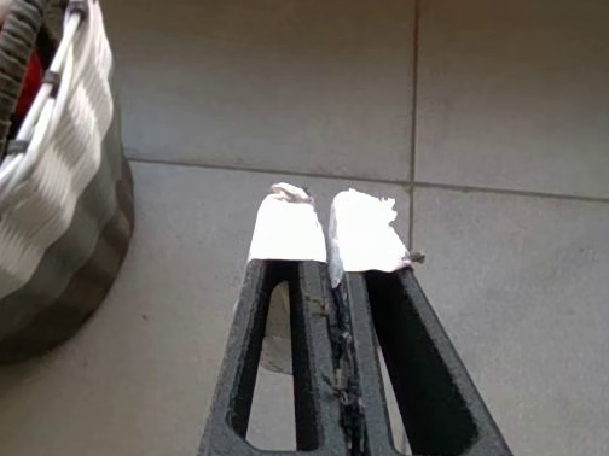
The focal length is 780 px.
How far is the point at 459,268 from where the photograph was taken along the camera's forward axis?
72.4 centimetres

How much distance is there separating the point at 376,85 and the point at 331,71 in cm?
4.5

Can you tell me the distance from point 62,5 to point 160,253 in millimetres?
358

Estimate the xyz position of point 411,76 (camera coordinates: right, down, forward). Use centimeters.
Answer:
(10.1, -14.7, 77.9)

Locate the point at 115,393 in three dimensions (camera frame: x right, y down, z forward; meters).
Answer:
(-0.165, 0.144, 0.673)

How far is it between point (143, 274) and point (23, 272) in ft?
0.892

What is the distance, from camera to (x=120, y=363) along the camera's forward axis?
0.681 m

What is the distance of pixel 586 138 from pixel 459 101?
124 millimetres

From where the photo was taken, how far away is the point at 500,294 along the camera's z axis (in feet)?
2.358

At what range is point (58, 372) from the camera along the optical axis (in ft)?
2.215

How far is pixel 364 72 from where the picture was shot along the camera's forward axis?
0.778 metres

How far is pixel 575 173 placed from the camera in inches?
29.93

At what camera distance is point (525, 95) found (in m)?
0.781

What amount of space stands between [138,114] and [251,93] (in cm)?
11.1

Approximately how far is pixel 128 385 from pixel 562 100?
488 mm

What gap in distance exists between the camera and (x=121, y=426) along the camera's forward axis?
66.4 cm

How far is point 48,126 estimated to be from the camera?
1.180 ft

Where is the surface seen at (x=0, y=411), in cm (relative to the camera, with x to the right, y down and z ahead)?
(-26.2, 15.8, 66.1)
